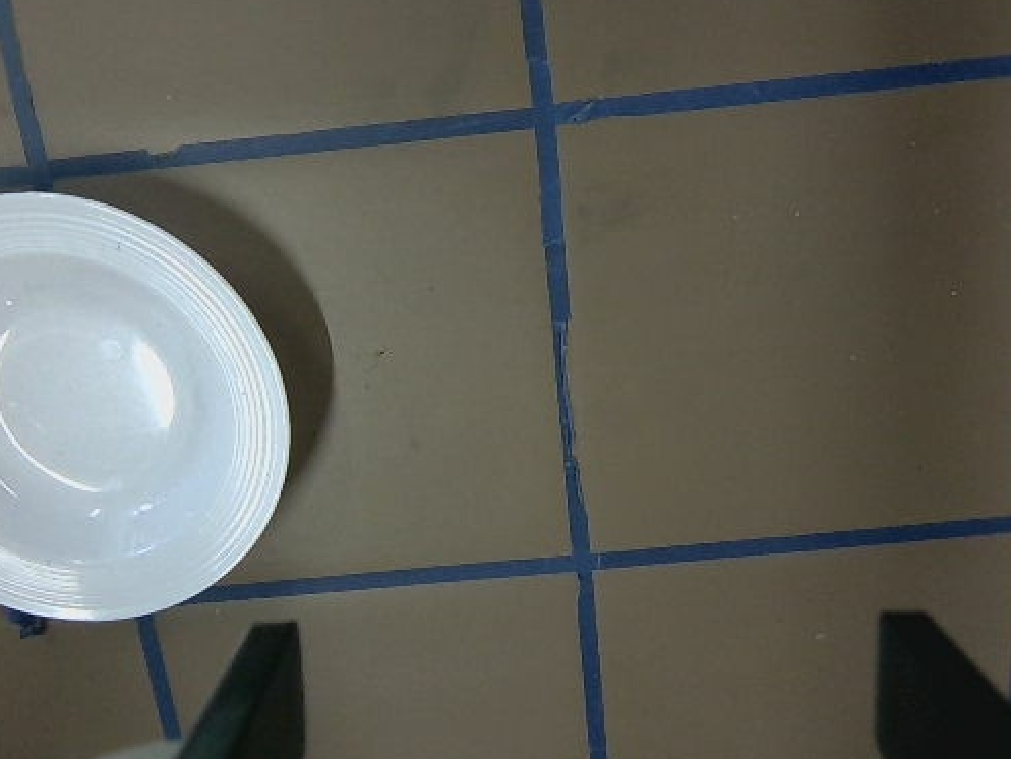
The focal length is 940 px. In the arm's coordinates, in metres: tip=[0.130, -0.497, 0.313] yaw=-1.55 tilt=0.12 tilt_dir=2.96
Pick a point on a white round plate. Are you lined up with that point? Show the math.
White round plate: pixel (76, 430)
Spot straight below the gripper: (553, 280)
Offset right in the image ≈ -0.248 m
Offset up in the image ≈ -0.074 m
Image right, in the arm's axes = (cos(yaw), sin(yaw)) = (cos(-1.55), sin(-1.55)) = (0.021, -1.000)
Image up, in the arm's axes = (-sin(yaw), cos(yaw)) = (1.000, 0.021)
Move = offset right × image right + offset up × image up = -0.248 × (0.021, -1.000) + (-0.074) × (1.000, 0.021) = (-0.079, 0.246) m
Goal = tip + move = (0.130, -0.497) + (-0.079, 0.246) = (0.051, -0.251) m
Length of the move = √((-0.079)² + 0.246²) = 0.258 m
Lined up (within 0.02 m)? 0.258 ≥ 0.02, so no
